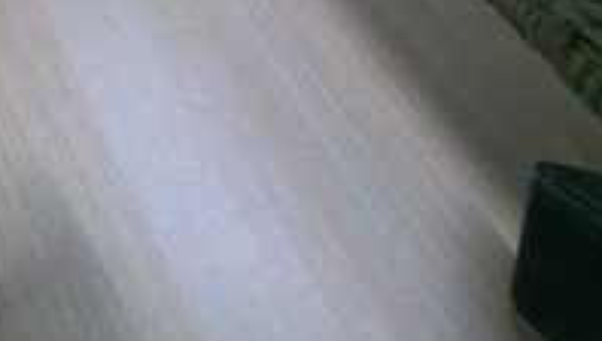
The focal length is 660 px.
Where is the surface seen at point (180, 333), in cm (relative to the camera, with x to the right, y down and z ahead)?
(-1.8, 2.4, 9.7)

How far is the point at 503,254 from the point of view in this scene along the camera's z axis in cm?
11.0

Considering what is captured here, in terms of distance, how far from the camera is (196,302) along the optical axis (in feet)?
0.326

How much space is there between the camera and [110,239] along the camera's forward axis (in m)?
0.102

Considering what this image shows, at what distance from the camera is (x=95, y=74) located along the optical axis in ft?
0.381

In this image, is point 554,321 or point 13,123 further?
point 13,123

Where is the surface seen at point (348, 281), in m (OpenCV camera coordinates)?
(0.007, 0.017, 0.104)

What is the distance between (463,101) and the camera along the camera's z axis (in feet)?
0.402

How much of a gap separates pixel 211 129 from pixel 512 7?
0.060m

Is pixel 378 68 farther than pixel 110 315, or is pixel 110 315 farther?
pixel 378 68

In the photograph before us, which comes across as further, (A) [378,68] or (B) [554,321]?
(A) [378,68]

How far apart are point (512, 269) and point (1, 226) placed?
0.081m

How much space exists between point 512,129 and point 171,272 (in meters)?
0.063

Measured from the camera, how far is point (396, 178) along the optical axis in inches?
4.48

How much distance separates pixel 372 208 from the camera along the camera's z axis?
0.111 metres

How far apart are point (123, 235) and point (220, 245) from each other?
0.016 meters

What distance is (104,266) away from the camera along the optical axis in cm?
10.0

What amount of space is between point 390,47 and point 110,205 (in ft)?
0.194

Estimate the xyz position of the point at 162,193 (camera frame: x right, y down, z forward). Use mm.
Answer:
(-23, 4, 107)

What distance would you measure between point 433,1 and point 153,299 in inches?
3.08

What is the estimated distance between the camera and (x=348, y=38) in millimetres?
126
